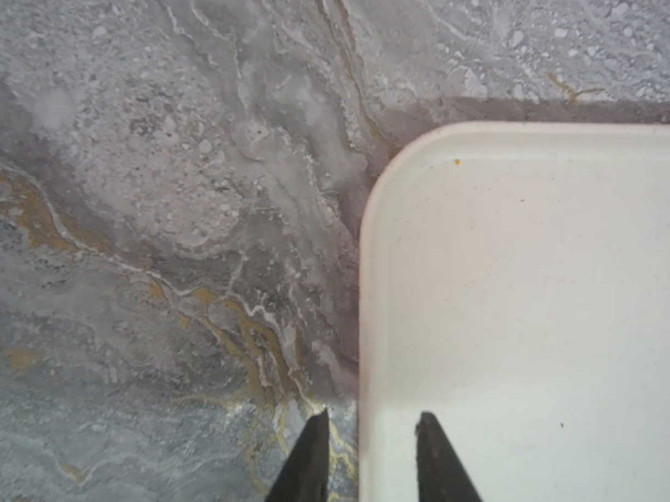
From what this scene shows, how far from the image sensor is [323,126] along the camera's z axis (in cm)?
12.1

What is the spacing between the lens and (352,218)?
12.5 cm

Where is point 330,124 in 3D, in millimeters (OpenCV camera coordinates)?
(-1, -40, 121)

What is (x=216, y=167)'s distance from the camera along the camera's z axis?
124 millimetres

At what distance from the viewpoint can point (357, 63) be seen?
118 millimetres

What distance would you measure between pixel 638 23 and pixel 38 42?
19.7 cm

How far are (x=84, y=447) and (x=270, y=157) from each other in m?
0.109

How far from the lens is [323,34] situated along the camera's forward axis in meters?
0.118

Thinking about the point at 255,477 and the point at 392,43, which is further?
the point at 255,477

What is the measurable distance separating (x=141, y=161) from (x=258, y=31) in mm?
54

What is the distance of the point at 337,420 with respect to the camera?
13.4 centimetres

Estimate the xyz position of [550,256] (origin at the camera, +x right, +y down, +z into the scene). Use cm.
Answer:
(7.5, 0.2, 12.1)

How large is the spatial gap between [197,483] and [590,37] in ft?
0.644

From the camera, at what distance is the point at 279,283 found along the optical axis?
129 mm

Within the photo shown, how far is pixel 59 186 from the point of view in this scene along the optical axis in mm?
127

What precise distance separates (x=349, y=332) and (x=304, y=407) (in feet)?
0.094

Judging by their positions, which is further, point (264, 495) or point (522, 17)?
point (264, 495)

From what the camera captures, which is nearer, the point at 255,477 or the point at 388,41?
the point at 388,41

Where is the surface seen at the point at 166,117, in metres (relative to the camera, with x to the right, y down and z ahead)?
(-0.053, -0.041, 0.123)

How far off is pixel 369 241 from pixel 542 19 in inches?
3.64

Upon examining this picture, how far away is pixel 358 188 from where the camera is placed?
12.4cm
